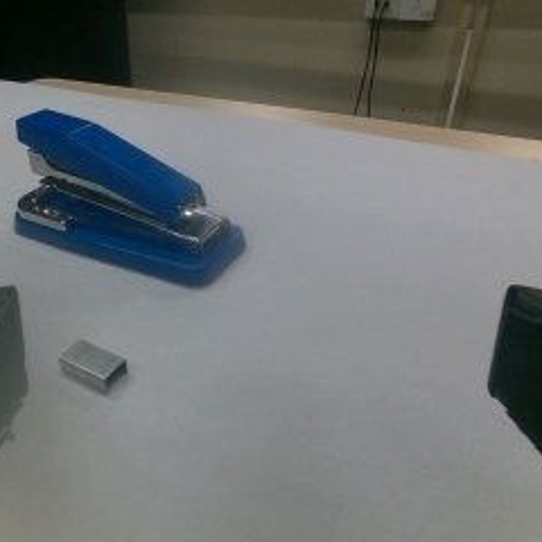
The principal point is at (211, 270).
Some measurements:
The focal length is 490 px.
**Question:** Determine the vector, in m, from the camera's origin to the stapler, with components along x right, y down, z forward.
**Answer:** (-0.044, -0.036, 0.247)

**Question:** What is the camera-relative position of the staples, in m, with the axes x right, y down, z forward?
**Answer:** (-0.046, 0.036, 0.189)

